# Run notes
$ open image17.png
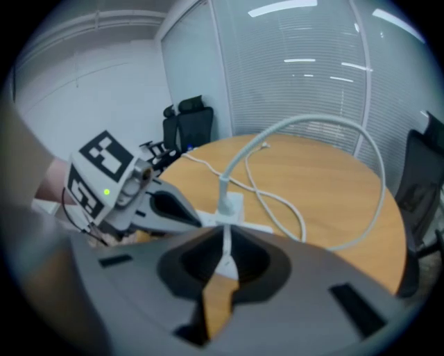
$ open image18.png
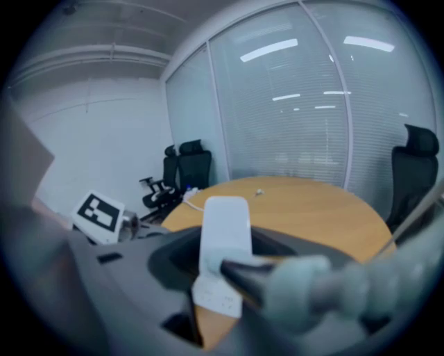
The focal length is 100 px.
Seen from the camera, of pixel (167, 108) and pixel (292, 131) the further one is pixel (167, 108).
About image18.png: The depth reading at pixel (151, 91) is 1.369 metres.
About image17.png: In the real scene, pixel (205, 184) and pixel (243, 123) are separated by 0.813 metres, point to point.
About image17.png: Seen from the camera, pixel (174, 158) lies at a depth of 1.500 metres.
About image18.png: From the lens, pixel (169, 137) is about 1.674 metres away.
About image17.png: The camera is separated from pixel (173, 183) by 0.342 metres.
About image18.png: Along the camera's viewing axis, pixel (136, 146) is 1.400 metres out.
